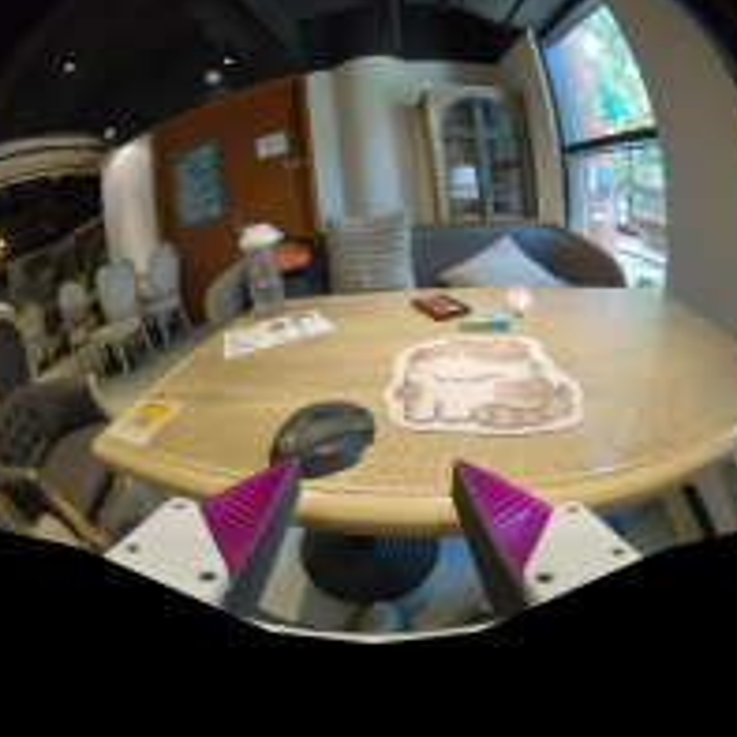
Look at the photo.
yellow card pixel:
(136, 420)
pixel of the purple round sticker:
Purple round sticker not found
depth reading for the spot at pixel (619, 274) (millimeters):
1039
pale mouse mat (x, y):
(473, 387)
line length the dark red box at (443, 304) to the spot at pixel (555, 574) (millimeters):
618
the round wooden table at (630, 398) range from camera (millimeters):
307
